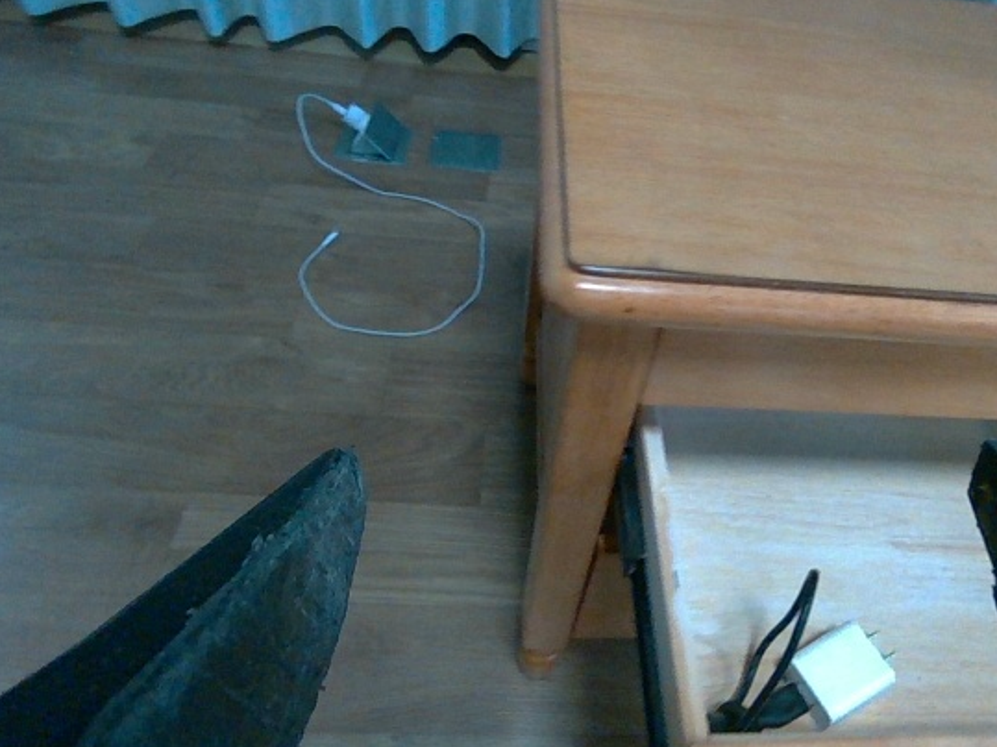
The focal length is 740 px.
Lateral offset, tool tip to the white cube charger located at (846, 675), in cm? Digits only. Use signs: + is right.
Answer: 13.2
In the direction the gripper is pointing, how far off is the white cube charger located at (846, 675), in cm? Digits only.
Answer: 17.1
